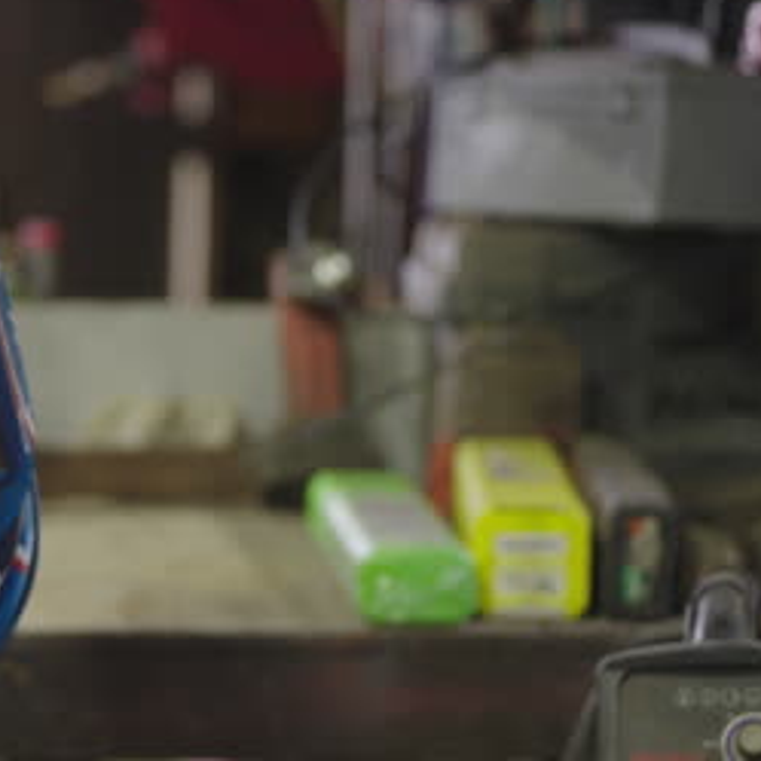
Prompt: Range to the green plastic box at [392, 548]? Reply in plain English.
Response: The green plastic box at [392, 548] appears at a camera distance of 1.66 m.

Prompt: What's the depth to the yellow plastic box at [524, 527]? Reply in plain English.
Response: The depth at the yellow plastic box at [524, 527] is 1.67 m.

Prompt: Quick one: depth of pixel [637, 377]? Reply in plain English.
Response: The camera is separated from pixel [637, 377] by 1.88 m.

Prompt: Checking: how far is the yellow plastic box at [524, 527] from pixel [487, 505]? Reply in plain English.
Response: The distance of the yellow plastic box at [524, 527] from pixel [487, 505] is about 0.03 m.

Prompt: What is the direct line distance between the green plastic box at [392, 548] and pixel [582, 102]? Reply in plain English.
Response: A string stretched from the green plastic box at [392, 548] to pixel [582, 102] would measure 0.38 m.

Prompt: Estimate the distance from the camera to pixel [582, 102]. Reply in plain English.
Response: The range from the camera to pixel [582, 102] is 1.82 m.

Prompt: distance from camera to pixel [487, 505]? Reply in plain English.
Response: As far as I can tell, pixel [487, 505] is 1.68 m from the camera.

